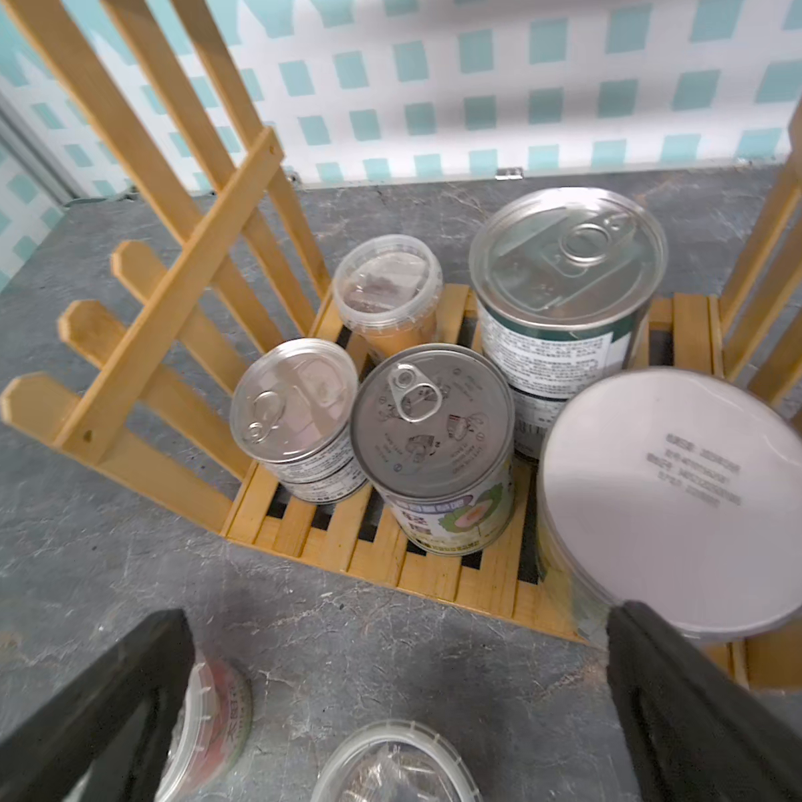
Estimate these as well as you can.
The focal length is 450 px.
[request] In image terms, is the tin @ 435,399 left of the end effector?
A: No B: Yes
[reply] A
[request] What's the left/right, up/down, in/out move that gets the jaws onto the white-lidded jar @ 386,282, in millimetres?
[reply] Left 9mm, up 17mm, forward 222mm
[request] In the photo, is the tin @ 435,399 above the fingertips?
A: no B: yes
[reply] B
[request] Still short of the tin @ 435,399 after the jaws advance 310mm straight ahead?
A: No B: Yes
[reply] A
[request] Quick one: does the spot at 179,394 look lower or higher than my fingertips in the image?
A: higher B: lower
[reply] A
